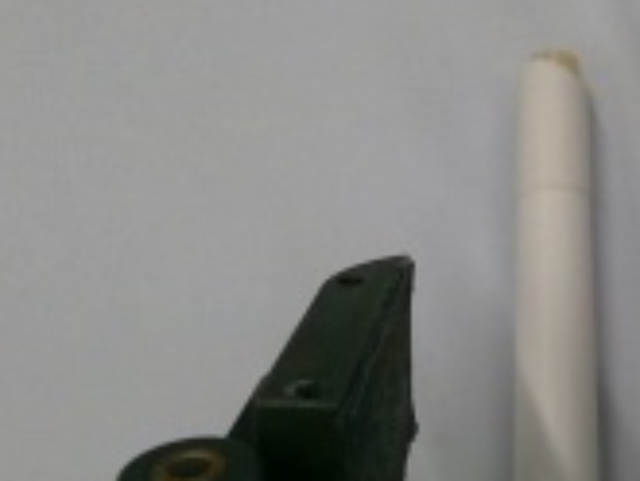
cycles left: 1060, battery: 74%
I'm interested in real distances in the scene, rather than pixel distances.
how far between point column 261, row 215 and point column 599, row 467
0.074 meters
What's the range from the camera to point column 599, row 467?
0.122 meters
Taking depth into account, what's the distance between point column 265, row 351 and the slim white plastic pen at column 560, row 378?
0.051 meters
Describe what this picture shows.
A dark gripper part with holes in it reaches in from the bottom over a plain pale surface, with a slim white pen-like object with a tan tip on the right.
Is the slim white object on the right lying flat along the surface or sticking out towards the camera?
It appears to be lying flat along the surface.
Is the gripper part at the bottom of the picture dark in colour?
Yes, the gripper part is dark, close to black.
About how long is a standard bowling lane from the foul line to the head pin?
It is 60 feet, or about 18.3 metres.
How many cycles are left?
There are 1060 cycles left.
